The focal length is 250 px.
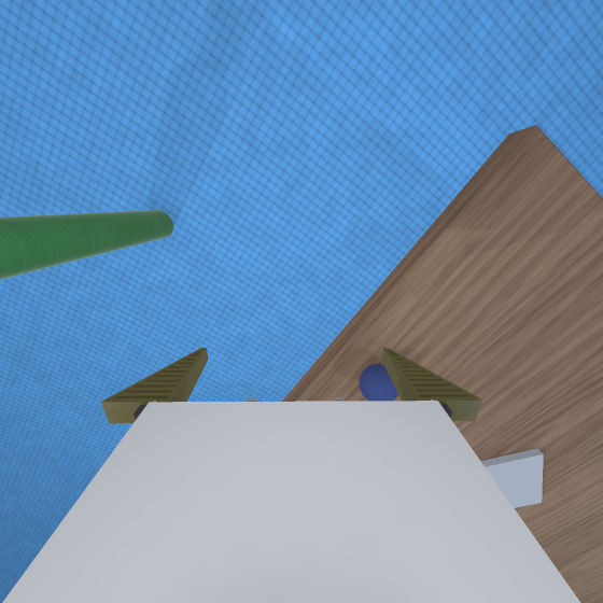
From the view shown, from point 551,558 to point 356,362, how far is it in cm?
51.3

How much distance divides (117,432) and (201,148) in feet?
4.28

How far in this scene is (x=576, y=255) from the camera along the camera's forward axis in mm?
217

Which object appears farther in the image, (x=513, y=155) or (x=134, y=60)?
(x=134, y=60)

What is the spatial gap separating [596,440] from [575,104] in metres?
0.96

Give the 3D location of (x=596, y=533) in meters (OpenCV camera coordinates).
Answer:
(0.446, 0.351, 0.374)

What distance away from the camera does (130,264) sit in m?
0.88

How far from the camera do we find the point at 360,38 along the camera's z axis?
66.0 cm

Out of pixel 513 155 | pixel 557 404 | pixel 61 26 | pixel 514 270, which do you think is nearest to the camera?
pixel 513 155

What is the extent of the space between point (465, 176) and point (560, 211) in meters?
0.73

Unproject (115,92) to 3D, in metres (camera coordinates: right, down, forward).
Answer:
(-0.525, -0.592, 0.698)

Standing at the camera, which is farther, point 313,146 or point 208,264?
point 208,264

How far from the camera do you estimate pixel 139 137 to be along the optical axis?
2.423ft

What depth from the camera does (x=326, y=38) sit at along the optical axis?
659mm

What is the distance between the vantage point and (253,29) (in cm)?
65.2

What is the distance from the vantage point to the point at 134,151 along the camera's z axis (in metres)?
0.75

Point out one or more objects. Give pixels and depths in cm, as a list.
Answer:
- tile (518, 476): 31.2 cm
- ball (377, 383): 22.6 cm

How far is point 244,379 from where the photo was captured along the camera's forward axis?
1.07m
